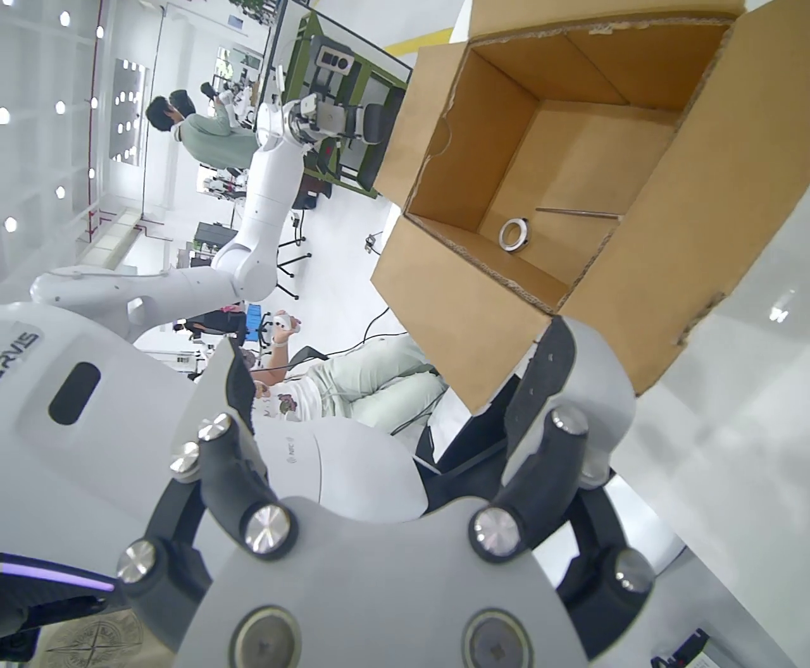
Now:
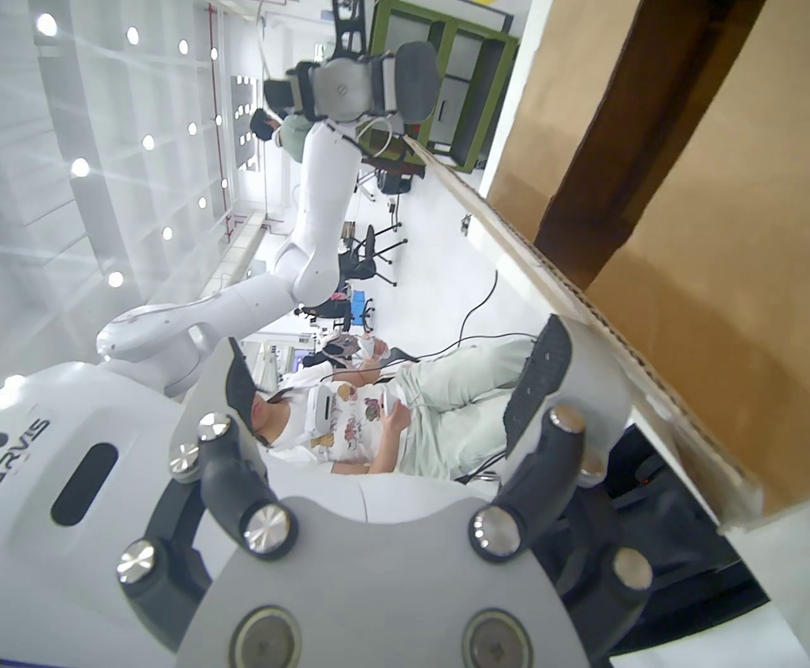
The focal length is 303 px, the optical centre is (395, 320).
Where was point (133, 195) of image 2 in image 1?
out of view
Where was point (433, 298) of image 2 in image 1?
[335, 310]
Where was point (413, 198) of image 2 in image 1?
[318, 215]
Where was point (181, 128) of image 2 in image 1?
[46, 104]
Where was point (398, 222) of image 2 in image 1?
[302, 237]
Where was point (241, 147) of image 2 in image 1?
[118, 135]
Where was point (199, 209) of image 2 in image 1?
[56, 199]
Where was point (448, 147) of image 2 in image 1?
[355, 172]
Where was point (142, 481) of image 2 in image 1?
[126, 398]
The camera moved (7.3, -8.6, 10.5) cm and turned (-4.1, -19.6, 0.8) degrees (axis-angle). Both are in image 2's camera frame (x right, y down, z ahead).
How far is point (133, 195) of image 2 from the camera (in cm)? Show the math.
In image 1: out of view, so can't triangulate
Estimated depth: about 406.4 cm
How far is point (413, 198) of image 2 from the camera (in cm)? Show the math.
In image 1: (318, 215)
Lens distortion: small
With the camera's turn undone = (318, 215) rotated by (4.1, 19.6, -0.8) degrees = (421, 194)
Shift in x = 421 - 413 = 8 px, too small to triangulate
Estimated depth: about 329.0 cm
